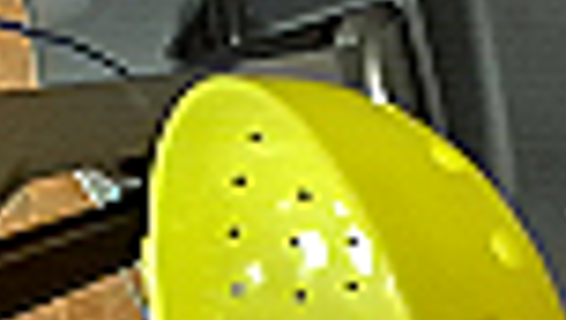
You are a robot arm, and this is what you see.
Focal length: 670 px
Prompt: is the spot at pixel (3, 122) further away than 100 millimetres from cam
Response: yes

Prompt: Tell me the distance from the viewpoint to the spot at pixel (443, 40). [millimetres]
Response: 409

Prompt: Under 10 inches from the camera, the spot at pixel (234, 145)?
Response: yes

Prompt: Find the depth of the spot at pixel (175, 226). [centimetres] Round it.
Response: 21

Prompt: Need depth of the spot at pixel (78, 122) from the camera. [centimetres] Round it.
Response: 24

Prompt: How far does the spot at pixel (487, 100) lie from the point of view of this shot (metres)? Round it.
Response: 0.41

